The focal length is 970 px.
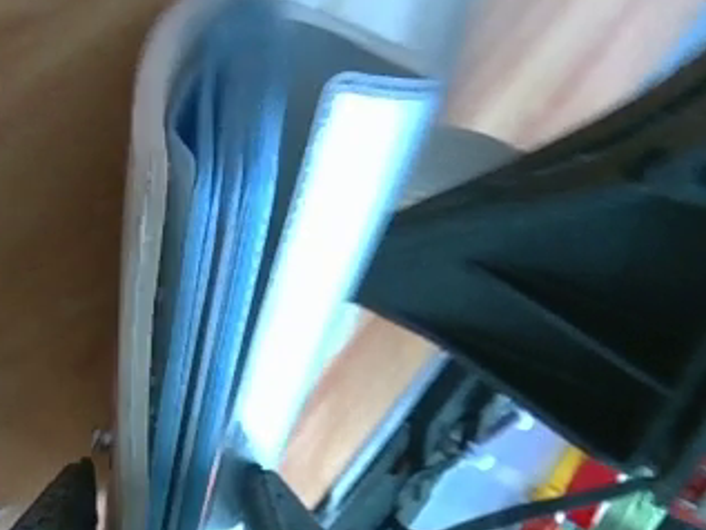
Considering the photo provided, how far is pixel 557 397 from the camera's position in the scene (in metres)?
0.210

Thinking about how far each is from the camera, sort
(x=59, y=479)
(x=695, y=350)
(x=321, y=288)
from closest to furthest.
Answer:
(x=59, y=479), (x=321, y=288), (x=695, y=350)

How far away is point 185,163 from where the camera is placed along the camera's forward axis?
0.121 m

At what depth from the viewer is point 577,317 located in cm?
19.9

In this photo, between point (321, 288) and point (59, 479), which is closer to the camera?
point (59, 479)

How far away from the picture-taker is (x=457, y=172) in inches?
8.72

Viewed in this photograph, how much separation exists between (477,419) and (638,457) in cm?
22.8

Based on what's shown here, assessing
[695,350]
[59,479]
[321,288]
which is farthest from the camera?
[695,350]

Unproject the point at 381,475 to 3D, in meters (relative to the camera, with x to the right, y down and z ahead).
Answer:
(0.010, 0.081, 0.372)

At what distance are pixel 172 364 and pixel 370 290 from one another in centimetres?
9.3

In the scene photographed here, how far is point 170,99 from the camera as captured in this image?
0.122 m

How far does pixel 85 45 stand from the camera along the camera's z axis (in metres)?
0.130

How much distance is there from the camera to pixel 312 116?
0.131m

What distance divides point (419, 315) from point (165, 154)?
0.350 feet

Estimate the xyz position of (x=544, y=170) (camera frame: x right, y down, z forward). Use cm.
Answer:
(3.5, -1.7, 19.6)

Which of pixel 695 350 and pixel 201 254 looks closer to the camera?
pixel 201 254

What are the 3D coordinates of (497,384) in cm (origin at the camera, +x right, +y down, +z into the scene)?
(3.0, 2.6, 21.4)

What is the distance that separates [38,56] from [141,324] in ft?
0.123

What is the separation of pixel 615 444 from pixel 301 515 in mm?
105

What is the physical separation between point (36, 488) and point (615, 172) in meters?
0.116

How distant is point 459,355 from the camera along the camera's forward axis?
8.52 inches

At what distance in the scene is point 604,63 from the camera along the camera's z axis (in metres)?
0.378

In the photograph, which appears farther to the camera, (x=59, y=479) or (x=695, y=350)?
(x=695, y=350)
